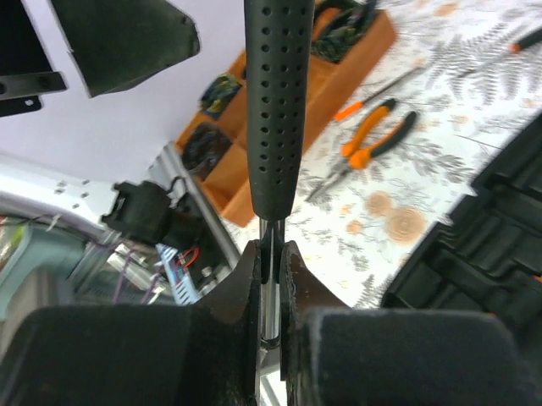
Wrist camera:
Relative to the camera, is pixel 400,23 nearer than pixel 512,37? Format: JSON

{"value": false}

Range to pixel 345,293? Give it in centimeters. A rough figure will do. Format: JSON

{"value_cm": 36}

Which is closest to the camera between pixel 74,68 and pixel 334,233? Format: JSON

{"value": "pixel 334,233"}

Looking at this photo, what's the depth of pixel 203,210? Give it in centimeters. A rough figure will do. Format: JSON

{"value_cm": 56}

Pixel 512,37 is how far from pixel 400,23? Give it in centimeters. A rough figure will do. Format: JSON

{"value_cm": 15}

